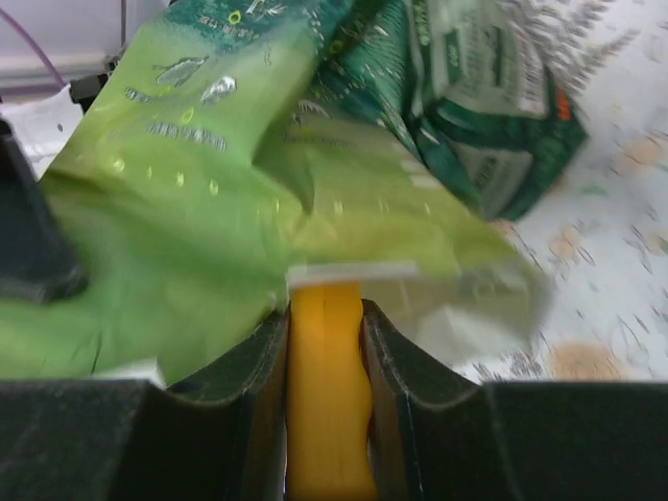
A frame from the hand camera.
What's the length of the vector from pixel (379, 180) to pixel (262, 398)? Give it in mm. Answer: roughly 90 millimeters
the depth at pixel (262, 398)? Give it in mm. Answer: Roughly 70 millimeters.
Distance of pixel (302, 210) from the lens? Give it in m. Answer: 0.129 meters from the camera.
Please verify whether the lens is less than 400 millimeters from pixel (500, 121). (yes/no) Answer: yes
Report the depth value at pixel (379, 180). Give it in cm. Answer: About 14.0 centimeters.
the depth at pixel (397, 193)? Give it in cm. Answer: I'd estimate 13.6 centimeters.
